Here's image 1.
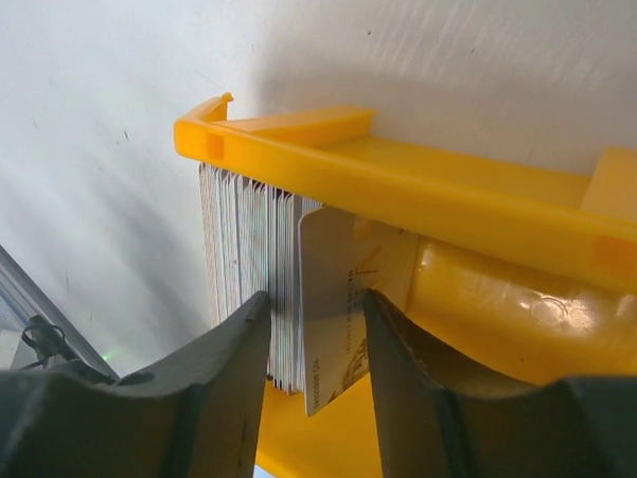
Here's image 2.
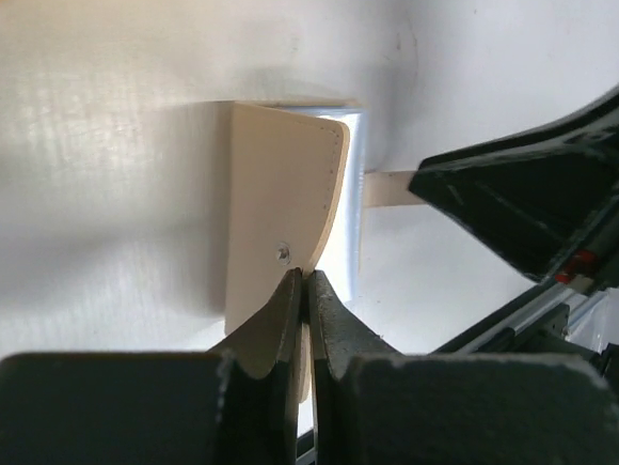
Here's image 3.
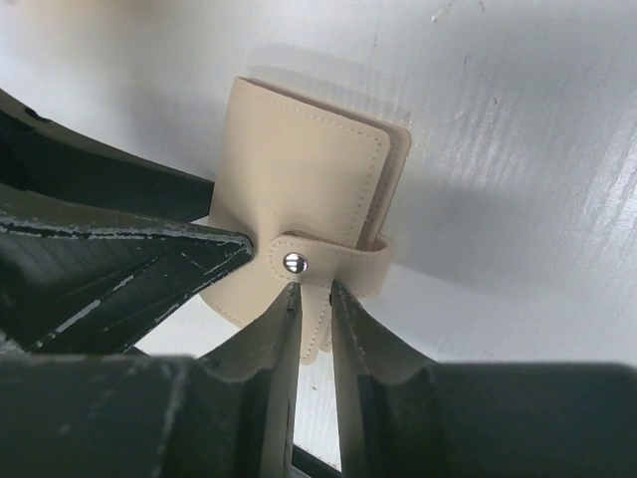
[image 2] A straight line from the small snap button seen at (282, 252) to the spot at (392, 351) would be 3 in long.
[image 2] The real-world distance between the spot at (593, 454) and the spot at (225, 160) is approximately 7 in.
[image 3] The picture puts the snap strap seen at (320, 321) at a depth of 6 in.
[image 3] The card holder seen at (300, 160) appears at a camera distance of 6 in.
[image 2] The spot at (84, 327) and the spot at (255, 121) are 4 in apart.
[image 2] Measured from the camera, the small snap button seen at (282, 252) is 6 in away.
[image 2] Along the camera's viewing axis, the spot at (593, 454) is 1 in out.
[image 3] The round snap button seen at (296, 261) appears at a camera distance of 6 in.
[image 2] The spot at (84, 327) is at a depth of 6 in.
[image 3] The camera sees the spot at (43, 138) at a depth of 6 in.
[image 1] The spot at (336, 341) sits 5 in from the camera.
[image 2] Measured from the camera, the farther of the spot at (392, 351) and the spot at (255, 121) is the spot at (255, 121).
